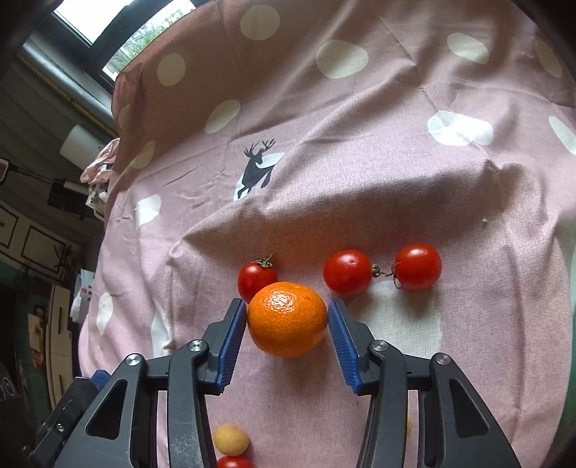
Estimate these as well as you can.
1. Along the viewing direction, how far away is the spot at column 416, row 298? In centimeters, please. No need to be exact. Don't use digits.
twelve centimetres
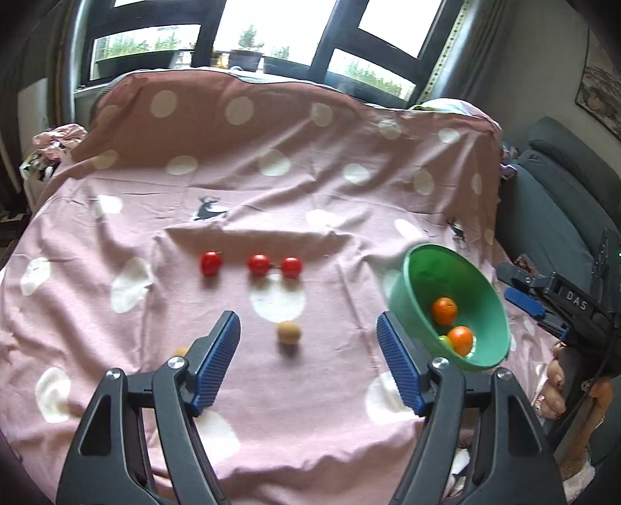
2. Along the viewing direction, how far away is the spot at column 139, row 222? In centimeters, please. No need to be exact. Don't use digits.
twenty-nine centimetres
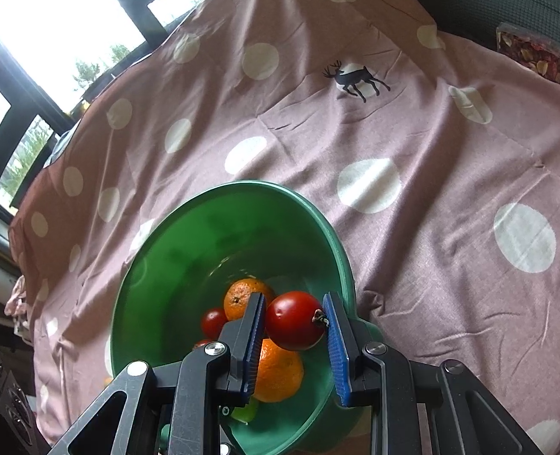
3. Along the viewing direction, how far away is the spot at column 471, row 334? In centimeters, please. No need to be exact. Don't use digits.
thirteen centimetres
